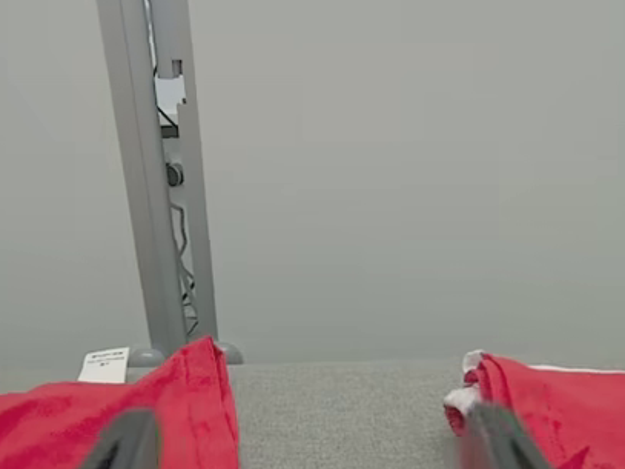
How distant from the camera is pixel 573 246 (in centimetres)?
70.9

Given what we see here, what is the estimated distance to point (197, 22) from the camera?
2.127 ft

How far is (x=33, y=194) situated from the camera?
678mm

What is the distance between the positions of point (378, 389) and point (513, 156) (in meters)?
0.35

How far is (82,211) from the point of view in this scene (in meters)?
0.68

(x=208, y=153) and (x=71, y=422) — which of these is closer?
(x=71, y=422)

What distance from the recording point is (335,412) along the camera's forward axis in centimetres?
37.2

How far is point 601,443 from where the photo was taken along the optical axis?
0.878 ft

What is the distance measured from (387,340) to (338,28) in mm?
285

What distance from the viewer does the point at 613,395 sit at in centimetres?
30.8

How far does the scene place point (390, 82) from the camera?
664 mm

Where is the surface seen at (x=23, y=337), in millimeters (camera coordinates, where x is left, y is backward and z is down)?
(278, -717, 98)

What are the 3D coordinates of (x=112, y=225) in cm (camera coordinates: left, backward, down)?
(18.0, -68.8, -0.8)

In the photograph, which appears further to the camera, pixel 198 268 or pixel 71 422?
pixel 198 268

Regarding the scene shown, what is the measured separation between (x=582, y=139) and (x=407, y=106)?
155mm

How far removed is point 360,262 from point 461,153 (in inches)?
5.16

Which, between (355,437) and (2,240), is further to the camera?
(2,240)

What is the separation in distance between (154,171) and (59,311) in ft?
0.54

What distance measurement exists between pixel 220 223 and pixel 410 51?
0.22 meters

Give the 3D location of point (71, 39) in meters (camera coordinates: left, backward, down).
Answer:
(0.196, -0.642, -0.155)

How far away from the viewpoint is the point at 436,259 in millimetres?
712
